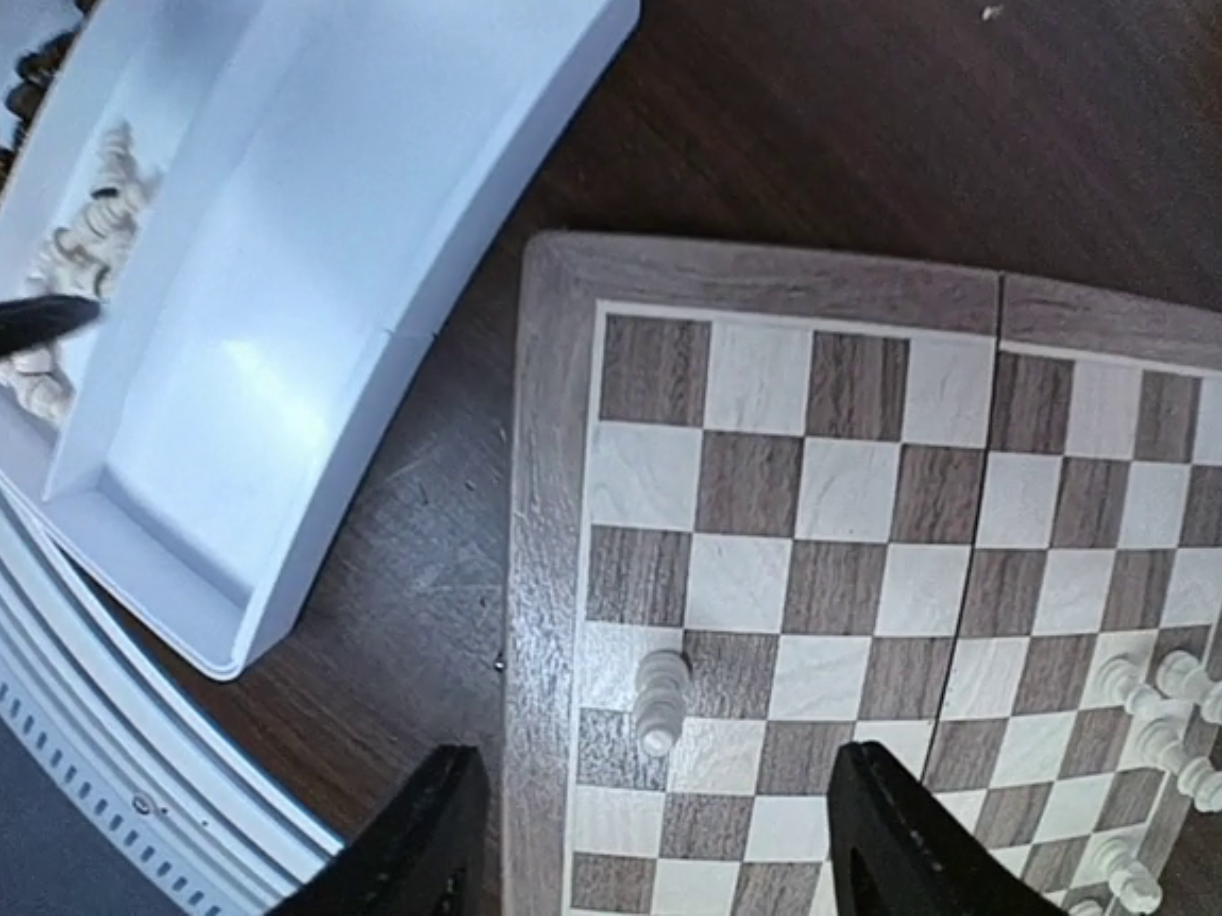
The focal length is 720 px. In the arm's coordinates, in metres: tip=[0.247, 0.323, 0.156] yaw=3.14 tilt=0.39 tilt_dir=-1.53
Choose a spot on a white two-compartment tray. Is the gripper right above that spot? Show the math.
White two-compartment tray: at (349, 75)
Spot straight below the gripper: (662, 575)
Error right in the picture ≈ -0.105 m
Error up in the picture ≈ 0.167 m
Picture right, in the arm's axes = (cos(yaw), sin(yaw)) = (cos(3.14), sin(3.14)) = (-1.000, 0.002)
Picture up, in the arm's axes = (-sin(yaw), cos(yaw)) = (-0.002, -1.000)
Move = error right · picture right + error up · picture up = -0.105 · (-1.000, 0.002) + 0.167 · (-0.002, -1.000) = (0.105, -0.167) m
Goal = tip + move = (0.247, 0.323) + (0.105, -0.167) = (0.352, 0.156) m
Distance to move = √(0.105² + (-0.167)²) = 0.197 m
Lined up (within 0.02 m)? 0.197 ≥ 0.02, so no
